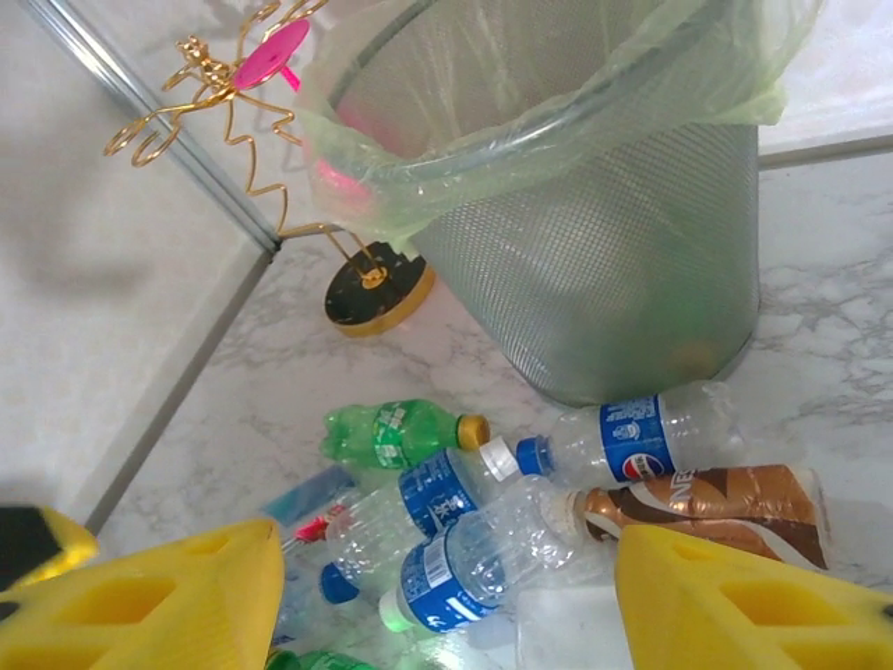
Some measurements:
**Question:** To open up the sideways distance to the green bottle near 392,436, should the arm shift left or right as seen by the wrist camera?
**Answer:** Right

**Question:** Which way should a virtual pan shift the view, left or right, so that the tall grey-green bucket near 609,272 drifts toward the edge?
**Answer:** Left

